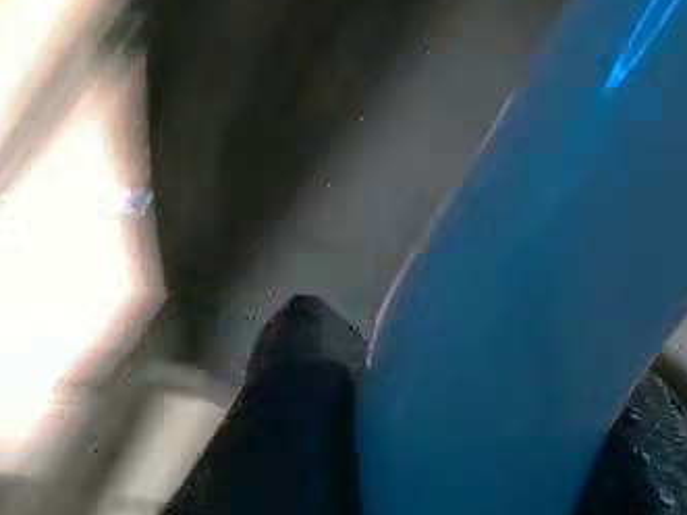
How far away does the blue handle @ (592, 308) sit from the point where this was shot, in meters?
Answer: Somewhere near 0.062m.
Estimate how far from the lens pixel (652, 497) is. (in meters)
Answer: 0.060m from the camera.
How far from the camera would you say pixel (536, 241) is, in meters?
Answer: Somewhere near 0.063m.
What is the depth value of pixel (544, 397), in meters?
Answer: About 0.063m.
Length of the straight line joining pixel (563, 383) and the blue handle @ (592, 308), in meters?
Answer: They're about 0.006m apart.
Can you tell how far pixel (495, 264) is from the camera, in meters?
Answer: Its depth is about 0.064m.
